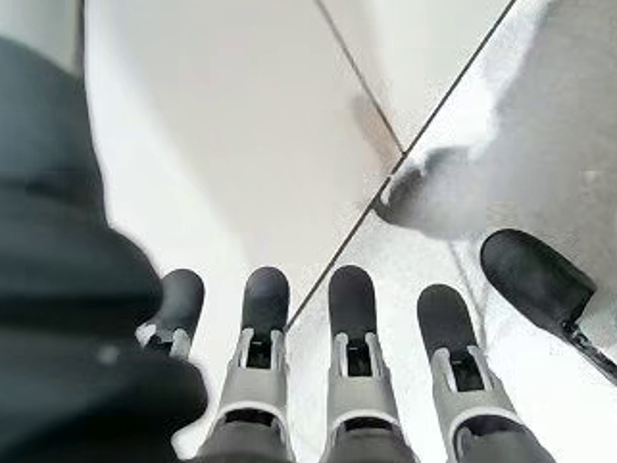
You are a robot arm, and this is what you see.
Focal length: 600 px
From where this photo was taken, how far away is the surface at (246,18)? 10.8 in.
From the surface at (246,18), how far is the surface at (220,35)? 0.7 in.
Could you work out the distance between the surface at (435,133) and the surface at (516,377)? 10.4 in.
